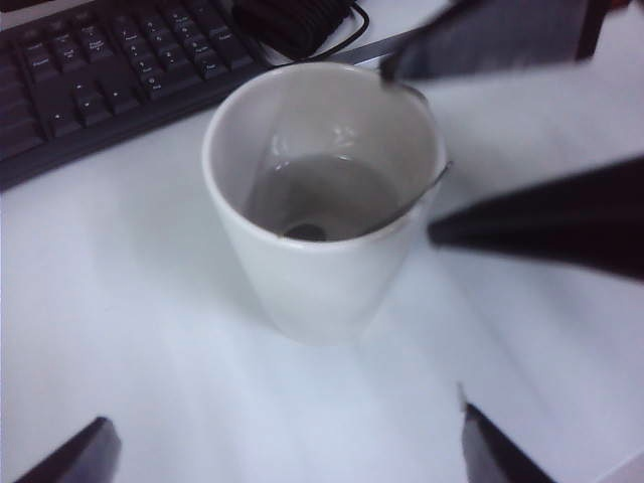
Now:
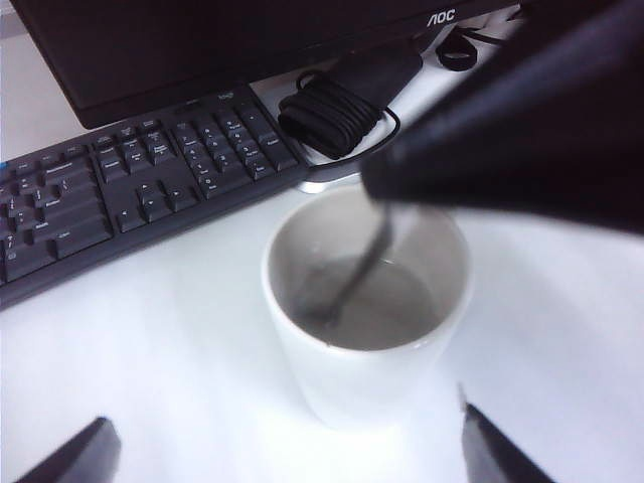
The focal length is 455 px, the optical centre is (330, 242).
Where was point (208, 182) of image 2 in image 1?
[152, 82]
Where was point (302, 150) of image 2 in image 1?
[259, 49]
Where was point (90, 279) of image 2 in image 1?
[24, 191]
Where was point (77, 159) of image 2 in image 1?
[2, 56]
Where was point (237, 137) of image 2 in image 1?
[185, 31]
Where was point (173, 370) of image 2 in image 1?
[122, 286]
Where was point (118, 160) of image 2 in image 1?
[48, 57]
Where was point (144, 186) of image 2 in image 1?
[79, 86]
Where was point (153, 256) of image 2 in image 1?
[94, 166]
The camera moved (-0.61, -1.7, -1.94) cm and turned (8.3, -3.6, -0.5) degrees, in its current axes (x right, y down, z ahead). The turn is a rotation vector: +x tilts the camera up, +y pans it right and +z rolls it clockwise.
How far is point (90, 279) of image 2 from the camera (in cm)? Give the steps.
Same point in image 1: (24, 191)
Lens distortion: small
Corrected for the turn = (24, 191) rotated by (-8.3, 3.6, 0.5) degrees = (66, 255)
Disparity in x = 66 − 90 = -24 px
Pixels from centre = 66 − 330 = -264 px
Depth = (focal length × move right − pixels from centre × move ahead) / disparity = (455 × (-0.61) − (-264) × (-1.94)) / (-24) = (-277.55 − 512.16) / (-24) = -789.71 / (-24) = 32.9 cm
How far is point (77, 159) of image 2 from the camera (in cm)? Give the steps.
Same point in image 1: (2, 56)
Lens distortion: small
Corrected for the turn = (2, 56) rotated by (-8.3, 3.6, 0.5) degrees = (58, 132)
Disparity in y = 132 − 159 = -27 px
Pixels from centre = 132 − 242 = -110 px
Depth = (focal length × move down − pixels from centre × move ahead) / disparity = (455 × (-1.7) − (-110) × (-1.94)) / (-27) = (-773.5 − 213.4) / (-27) = -986.9 / (-27) = 36.6 cm
